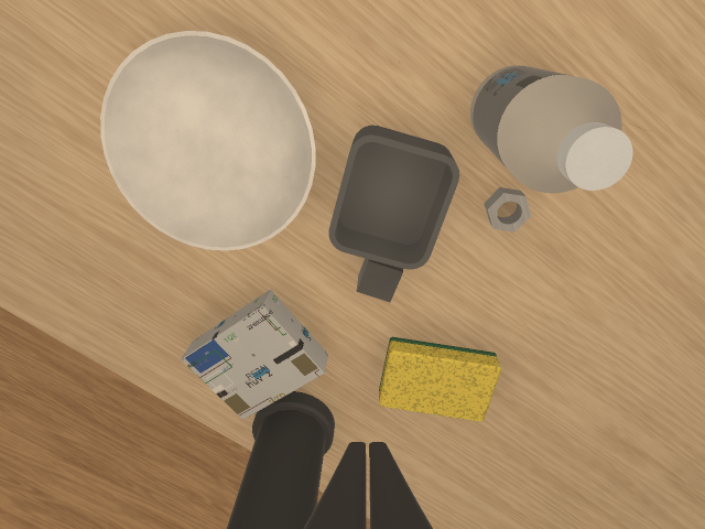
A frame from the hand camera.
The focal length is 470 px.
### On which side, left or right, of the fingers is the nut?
right

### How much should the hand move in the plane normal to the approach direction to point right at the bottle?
right 0.095 m, up 0.060 m

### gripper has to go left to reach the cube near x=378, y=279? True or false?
false

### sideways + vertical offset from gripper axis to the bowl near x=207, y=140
left 0.133 m, up 0.023 m

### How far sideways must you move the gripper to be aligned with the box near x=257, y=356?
left 0.102 m

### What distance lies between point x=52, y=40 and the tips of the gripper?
about 0.416 m

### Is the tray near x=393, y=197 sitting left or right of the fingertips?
right

